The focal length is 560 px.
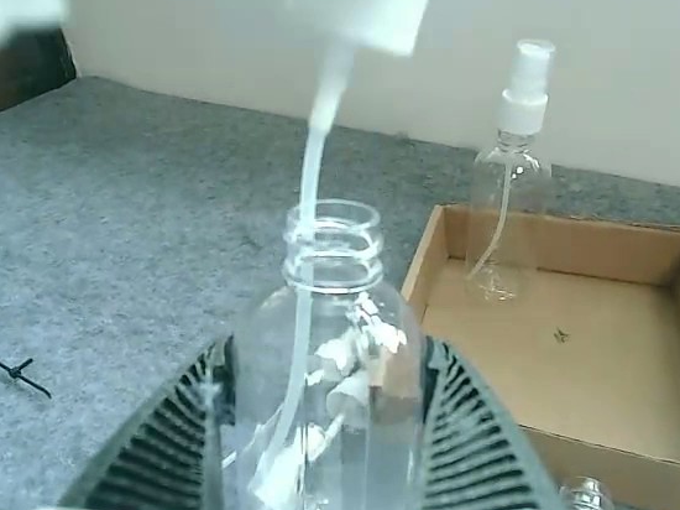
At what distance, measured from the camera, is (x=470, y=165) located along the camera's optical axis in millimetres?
466

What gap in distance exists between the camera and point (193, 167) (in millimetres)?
504

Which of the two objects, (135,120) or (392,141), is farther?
(135,120)

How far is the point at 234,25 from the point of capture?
549 mm

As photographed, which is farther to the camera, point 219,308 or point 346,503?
point 219,308

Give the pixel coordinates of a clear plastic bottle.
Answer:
[346, 420]

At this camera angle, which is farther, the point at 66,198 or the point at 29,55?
the point at 29,55

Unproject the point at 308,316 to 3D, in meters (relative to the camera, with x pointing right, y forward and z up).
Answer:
(-0.006, 0.112, -0.012)

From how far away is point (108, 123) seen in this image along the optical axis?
594 millimetres

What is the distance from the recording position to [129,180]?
49.5cm

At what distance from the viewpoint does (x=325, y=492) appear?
4.53 inches

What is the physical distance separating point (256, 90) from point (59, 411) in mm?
383

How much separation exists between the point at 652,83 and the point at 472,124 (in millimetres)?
137

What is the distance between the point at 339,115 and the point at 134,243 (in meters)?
0.235

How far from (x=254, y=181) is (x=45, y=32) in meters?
0.408

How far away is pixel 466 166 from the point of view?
1.525 feet

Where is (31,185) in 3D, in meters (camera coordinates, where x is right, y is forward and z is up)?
(-0.276, 0.504, 0.063)

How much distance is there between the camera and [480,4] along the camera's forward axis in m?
0.421
